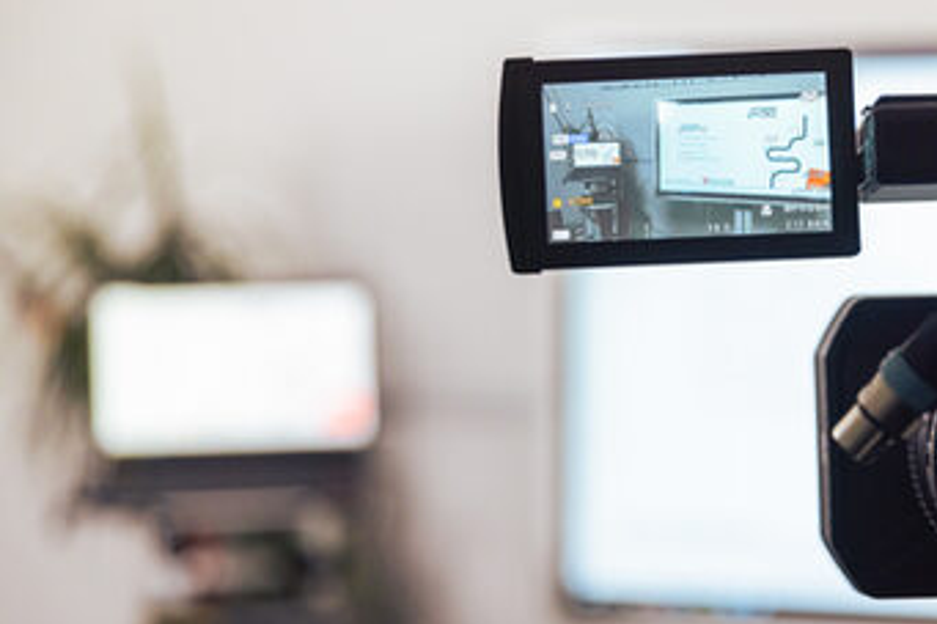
- Find the depth of the camera flip-out screen seen at x=677, y=160. Answer in centimetres.
= 47.7
- Please tell me how long the camera flip-out screen seen at x=677, y=160 is. Answer in centimetres.
= 9.3
